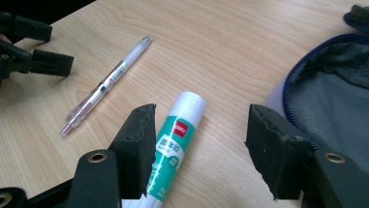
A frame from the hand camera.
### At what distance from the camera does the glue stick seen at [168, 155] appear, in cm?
14.0

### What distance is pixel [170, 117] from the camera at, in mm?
157

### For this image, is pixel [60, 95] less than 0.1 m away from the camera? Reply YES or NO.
NO

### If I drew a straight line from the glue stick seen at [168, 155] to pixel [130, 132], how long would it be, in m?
0.071

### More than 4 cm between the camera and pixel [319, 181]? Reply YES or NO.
YES

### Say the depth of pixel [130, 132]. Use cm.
7.4

